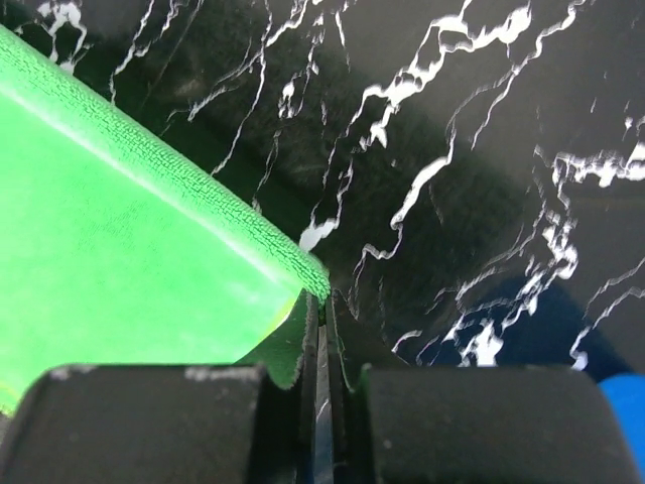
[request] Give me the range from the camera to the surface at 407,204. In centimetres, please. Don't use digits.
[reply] twenty-three centimetres
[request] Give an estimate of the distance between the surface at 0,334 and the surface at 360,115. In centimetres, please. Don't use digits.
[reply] twenty-five centimetres
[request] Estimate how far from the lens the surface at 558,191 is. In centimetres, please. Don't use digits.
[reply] twenty-three centimetres
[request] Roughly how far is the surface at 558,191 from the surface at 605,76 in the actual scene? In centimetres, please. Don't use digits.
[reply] seven centimetres
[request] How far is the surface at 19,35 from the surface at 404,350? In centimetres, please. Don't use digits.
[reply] twenty-nine centimetres
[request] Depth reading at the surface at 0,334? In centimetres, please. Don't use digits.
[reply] twenty-four centimetres
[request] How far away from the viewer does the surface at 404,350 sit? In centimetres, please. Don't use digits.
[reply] twenty-four centimetres
